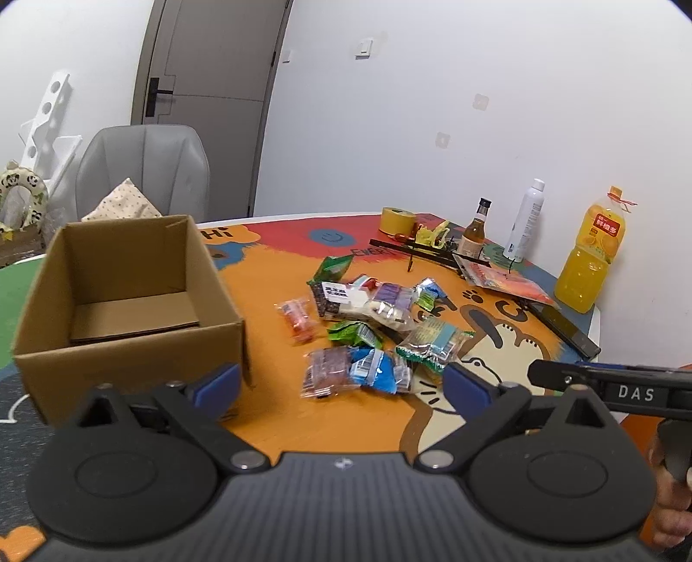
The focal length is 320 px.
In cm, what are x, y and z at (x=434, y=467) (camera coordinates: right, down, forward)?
(1.9, 3.7, 5.7)

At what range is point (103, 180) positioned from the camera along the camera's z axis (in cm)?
77.4

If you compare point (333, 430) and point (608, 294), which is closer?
point (333, 430)

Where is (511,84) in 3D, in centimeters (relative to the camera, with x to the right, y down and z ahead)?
(52.9, -63.8, 75.3)

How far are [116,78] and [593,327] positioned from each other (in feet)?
7.33

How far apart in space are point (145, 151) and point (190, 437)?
1.13m

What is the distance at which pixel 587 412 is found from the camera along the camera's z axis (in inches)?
2.82

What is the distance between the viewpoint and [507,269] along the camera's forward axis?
0.72 metres

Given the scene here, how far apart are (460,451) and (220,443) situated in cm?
5.4

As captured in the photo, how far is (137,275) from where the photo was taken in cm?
31.2

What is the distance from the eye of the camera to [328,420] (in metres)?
0.25

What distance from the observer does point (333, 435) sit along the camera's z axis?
0.24 meters

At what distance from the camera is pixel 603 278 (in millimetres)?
535

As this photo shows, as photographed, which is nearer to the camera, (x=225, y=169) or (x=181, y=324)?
(x=181, y=324)

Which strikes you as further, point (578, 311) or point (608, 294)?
point (608, 294)

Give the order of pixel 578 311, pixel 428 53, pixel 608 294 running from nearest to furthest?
pixel 578 311 < pixel 608 294 < pixel 428 53

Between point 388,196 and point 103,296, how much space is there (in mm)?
1115

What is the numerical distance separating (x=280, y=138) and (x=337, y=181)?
2.044 ft

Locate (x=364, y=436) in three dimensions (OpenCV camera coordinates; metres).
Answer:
(0.018, 0.122, 0.247)

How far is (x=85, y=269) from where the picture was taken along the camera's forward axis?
10.61 inches

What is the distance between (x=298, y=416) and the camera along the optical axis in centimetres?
25.3

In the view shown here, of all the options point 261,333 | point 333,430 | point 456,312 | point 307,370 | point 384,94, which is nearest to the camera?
point 333,430

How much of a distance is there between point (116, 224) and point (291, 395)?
252 millimetres
